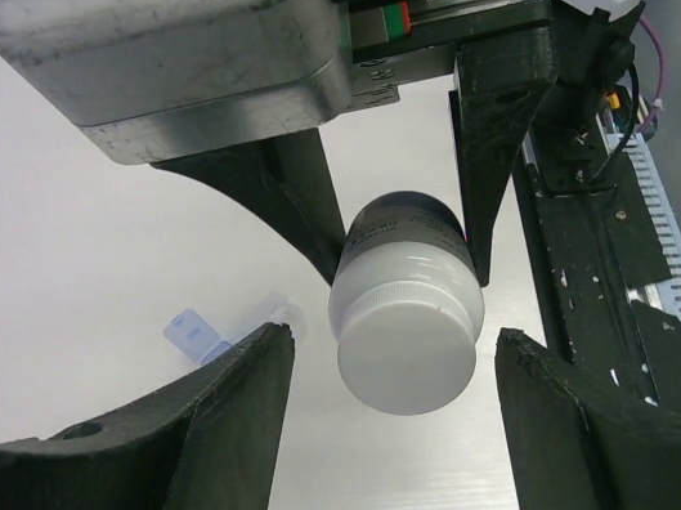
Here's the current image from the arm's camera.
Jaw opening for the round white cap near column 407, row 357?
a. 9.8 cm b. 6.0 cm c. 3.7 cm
c
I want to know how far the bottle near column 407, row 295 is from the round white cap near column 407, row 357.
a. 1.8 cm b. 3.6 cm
a
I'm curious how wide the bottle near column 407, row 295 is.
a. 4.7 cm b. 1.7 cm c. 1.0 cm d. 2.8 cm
a
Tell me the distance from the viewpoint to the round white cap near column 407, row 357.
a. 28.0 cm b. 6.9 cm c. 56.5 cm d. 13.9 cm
d
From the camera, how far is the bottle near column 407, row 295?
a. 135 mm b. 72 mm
a
